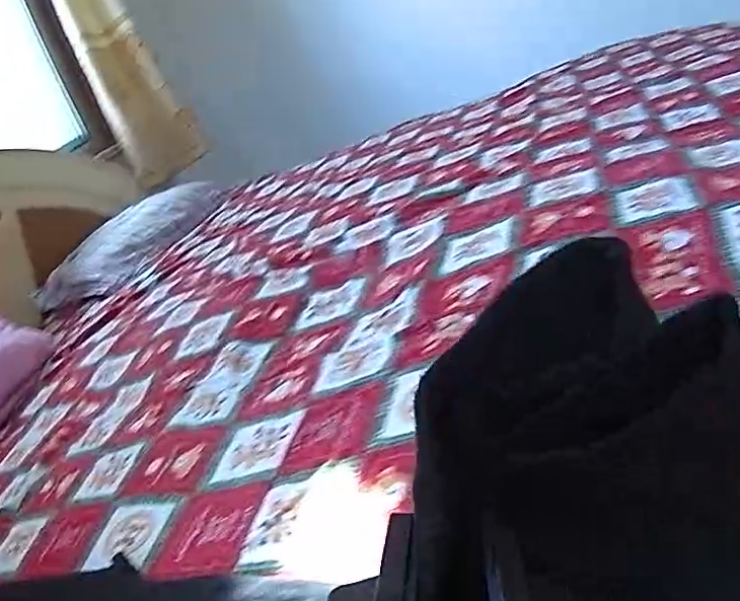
lens-to-spot at (402,28) distance: 90.3 inches
lens-to-spot at (246,433) distance: 21.7 inches
lens-to-spot at (407,462) distance: 15.8 inches
lens-to-spot at (441,246) distance: 27.9 inches
lens-to-spot at (58,67) distance: 75.3 inches
lens-to-spot at (89,245) distance: 60.0 inches
the spot at (586,185) camera depth: 26.5 inches
